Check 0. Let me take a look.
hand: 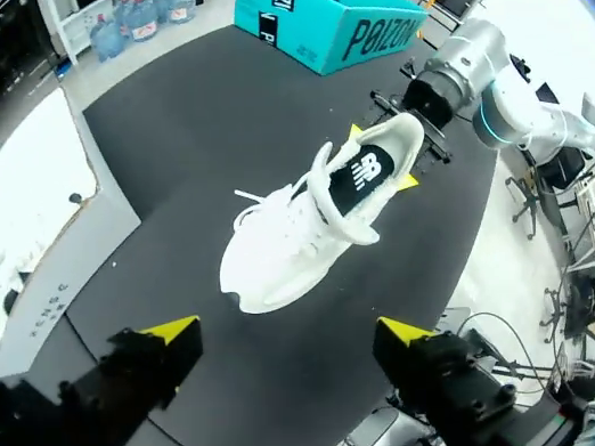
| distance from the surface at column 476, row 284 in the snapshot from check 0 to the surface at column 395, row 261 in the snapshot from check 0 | 1.43 metres |
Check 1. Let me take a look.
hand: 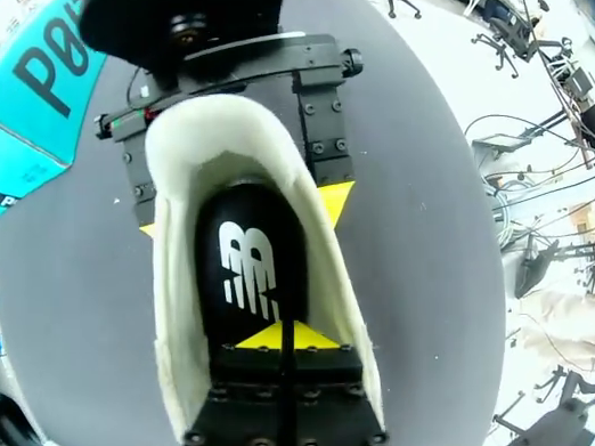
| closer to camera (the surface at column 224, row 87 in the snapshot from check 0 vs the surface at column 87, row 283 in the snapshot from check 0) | The surface at column 87, row 283 in the snapshot from check 0 |
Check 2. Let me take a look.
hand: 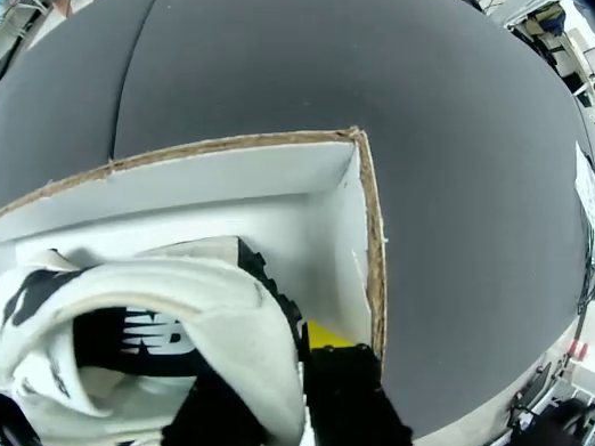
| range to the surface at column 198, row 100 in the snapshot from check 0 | 0.33 metres |
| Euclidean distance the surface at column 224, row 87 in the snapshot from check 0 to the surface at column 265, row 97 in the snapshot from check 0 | 0.07 metres |
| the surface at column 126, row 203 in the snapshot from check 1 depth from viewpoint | 0.16 metres |
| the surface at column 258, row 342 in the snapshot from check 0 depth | 0.25 metres |
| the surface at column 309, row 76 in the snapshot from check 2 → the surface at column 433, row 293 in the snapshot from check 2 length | 0.22 metres |
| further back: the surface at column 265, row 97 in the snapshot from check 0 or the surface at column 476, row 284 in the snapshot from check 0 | The surface at column 476, row 284 in the snapshot from check 0 |
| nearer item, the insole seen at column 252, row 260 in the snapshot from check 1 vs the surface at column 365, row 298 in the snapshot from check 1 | The insole seen at column 252, row 260 in the snapshot from check 1 |
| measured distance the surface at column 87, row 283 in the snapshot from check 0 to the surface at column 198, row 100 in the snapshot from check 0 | 0.32 metres |
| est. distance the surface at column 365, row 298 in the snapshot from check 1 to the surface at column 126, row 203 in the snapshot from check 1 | 0.21 metres |
